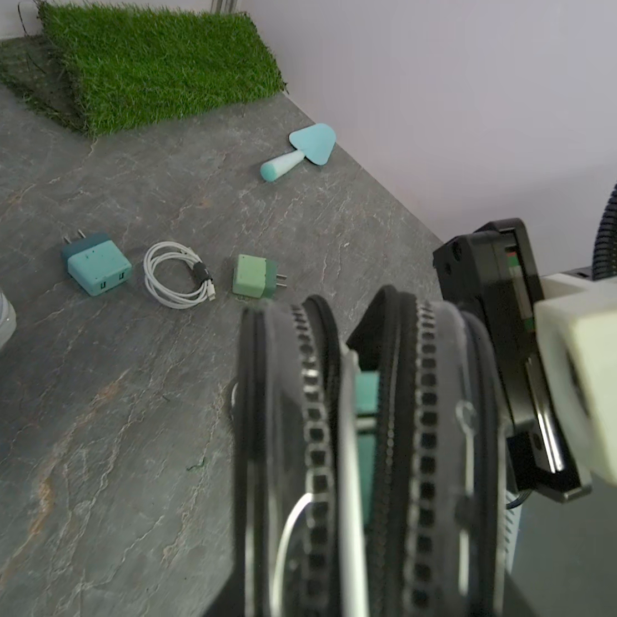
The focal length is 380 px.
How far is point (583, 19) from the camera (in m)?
0.513
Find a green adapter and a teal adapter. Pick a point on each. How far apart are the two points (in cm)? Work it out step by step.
Green adapter: at (256, 275), depth ≈ 43.4 cm
Teal adapter: at (97, 264), depth ≈ 35.3 cm
Gap in the image plane ≈ 12.9 cm
Depth gap = 43.4 − 35.3 = 8.1 cm
Distance = √(gap in the image plane² + depth gap²) = √(12.9² + 8.1²) = 15.2 cm
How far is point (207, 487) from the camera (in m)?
0.327
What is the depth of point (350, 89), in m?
0.696
